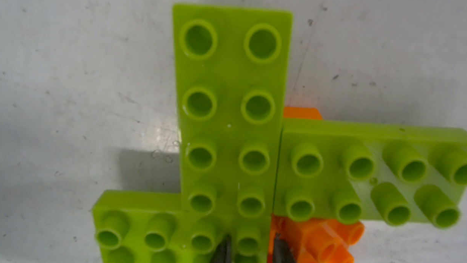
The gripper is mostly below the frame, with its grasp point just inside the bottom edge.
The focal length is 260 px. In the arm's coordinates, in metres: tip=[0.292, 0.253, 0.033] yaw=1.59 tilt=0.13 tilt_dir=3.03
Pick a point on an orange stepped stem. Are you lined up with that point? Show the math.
Orange stepped stem: pixel (324, 261)
Spot straight below the gripper: (256, 255)
Gap right in the picture ≈ 0.025 m
Gap up in the picture ≈ -0.001 m
Picture right, in the arm's axes = (cos(yaw), sin(yaw)) = (cos(1.59), sin(1.59)) = (-0.019, 1.000)
Picture up, in the arm's axes = (-sin(yaw), cos(yaw)) = (-1.000, -0.019)
Move = gap right × picture right + gap up × picture up = 0.025 × (-0.019, 1.000) + (-0.001) × (-1.000, -0.019) = (0.001, 0.025) m
New position = tip + move = (0.292, 0.253) + (0.001, 0.025) = (0.293, 0.278) m
Length of the move = √(0.001² + 0.025²) = 0.025 m
Lined up (within 0.02 m)? 0.025 ≥ 0.02, so no
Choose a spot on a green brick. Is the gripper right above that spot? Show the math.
Green brick: pixel (151, 237)
Spot straight below the gripper: (256, 255)
Gap right in the picture ≈ -0.040 m
Gap up in the picture ≈ 0.007 m
Picture right, in the arm's axes = (cos(yaw), sin(yaw)) = (cos(1.59), sin(1.59)) = (-0.019, 1.000)
Picture up, in the arm's axes = (-sin(yaw), cos(yaw)) = (-1.000, -0.019)
Move = gap right × picture right + gap up × picture up = -0.040 × (-0.019, 1.000) + 0.007 × (-1.000, -0.019) = (-0.006, -0.040) m
New position = tip + move = (0.292, 0.253) + (-0.006, -0.040) = (0.286, 0.213) m
Length of the move = √((-0.006)² + (-0.040)²) = 0.040 m
Lined up (within 0.02 m)? 0.040 ≥ 0.02, so no
